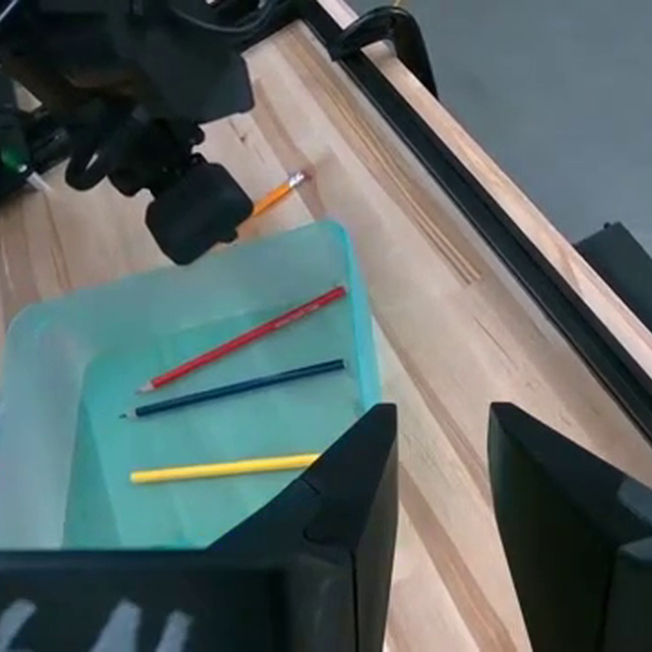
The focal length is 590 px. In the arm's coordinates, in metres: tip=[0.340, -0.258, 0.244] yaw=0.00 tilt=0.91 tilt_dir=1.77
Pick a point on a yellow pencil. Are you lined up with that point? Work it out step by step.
Yellow pencil: at (223, 468)
Going straight down, the gripper lands at: (528, 588)
Offset right in the image ≈ -0.193 m
Offset up in the image ≈ 0.080 m
Image right, in the arm's axes = (cos(yaw), sin(yaw)) = (cos(0.00), sin(0.00)) = (1.000, 0.000)
Image up, in the arm's axes = (-sin(yaw), cos(yaw)) = (0.000, 1.000)
Move = offset right × image right + offset up × image up = -0.193 × (1.000, 0.000) + 0.080 × (0.000, 1.000) = (-0.193, 0.080) m
Target = tip + move = (0.340, -0.258) + (-0.193, 0.080) = (0.147, -0.178) m
Distance to move = √((-0.193)² + 0.080²) = 0.209 m
Lined up (within 0.02 m)? 0.209 ≥ 0.02, so no
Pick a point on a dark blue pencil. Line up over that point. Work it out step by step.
Dark blue pencil: at (238, 388)
Going straight down, the gripper lands at: (528, 588)
Offset right in the image ≈ -0.190 m
Offset up in the image ≈ 0.138 m
Image right, in the arm's axes = (cos(yaw), sin(yaw)) = (cos(0.00), sin(0.00)) = (1.000, 0.000)
Image up, in the arm's axes = (-sin(yaw), cos(yaw)) = (0.000, 1.000)
Move = offset right × image right + offset up × image up = -0.190 × (1.000, 0.000) + 0.138 × (0.000, 1.000) = (-0.190, 0.138) m
Target = tip + move = (0.340, -0.258) + (-0.190, 0.138) = (0.150, -0.120) m
Distance to move = √((-0.190)² + 0.138²) = 0.235 m
Lined up already (within 0.02 m)? 0.235 ≥ 0.02, so no
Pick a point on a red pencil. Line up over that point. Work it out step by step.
Red pencil: at (247, 339)
Going straight down, the gripper lands at: (528, 588)
Offset right in the image ≈ -0.187 m
Offset up in the image ≈ 0.177 m
Image right, in the arm's axes = (cos(yaw), sin(yaw)) = (cos(0.00), sin(0.00)) = (1.000, 0.000)
Image up, in the arm's axes = (-sin(yaw), cos(yaw)) = (0.000, 1.000)
Move = offset right × image right + offset up × image up = -0.187 × (1.000, 0.000) + 0.177 × (0.000, 1.000) = (-0.187, 0.177) m
Target = tip + move = (0.340, -0.258) + (-0.187, 0.177) = (0.153, -0.081) m
Distance to move = √((-0.187)² + 0.177²) = 0.257 m
Lined up already (within 0.02 m)? 0.257 ≥ 0.02, so no
